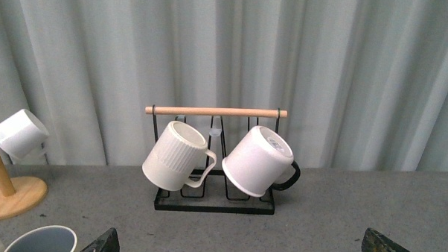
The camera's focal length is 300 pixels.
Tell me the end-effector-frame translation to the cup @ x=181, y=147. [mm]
56 mm left; 137 mm down; 350 mm forward
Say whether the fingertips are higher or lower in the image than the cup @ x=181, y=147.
Lower
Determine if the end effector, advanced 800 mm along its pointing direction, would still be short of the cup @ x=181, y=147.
No
